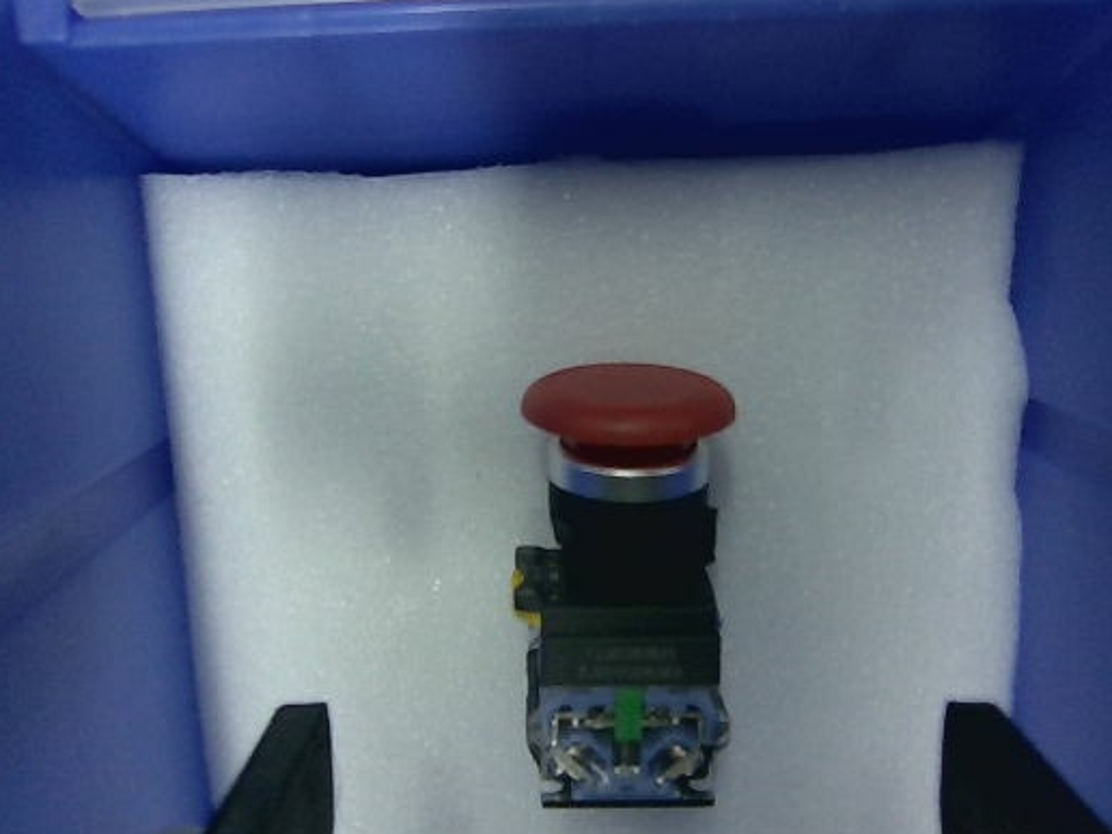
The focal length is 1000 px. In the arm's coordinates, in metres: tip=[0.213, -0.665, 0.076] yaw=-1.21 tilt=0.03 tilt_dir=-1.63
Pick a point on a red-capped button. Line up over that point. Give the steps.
Red-capped button: pixel (598, 408)
Where the gripper would land: (635, 672)
Offset right in the picture ≈ -0.006 m
Offset up in the picture ≈ 0.048 m
Picture right, in the arm's axes = (cos(yaw), sin(yaw)) = (cos(-1.21), sin(-1.21)) = (0.353, -0.936)
Picture up, in the arm's axes = (-sin(yaw), cos(yaw)) = (0.936, 0.353)
Move = offset right × picture right + offset up × picture up = -0.006 × (0.353, -0.936) + 0.048 × (0.936, 0.353) = (0.043, 0.023) m
Target = tip + move = (0.213, -0.665) + (0.043, 0.023) = (0.256, -0.642) m
Distance to move = √(0.043² + 0.023²) = 0.049 m
Lined up before the move (within 0.02 m)? 0.049 ≥ 0.02, so no
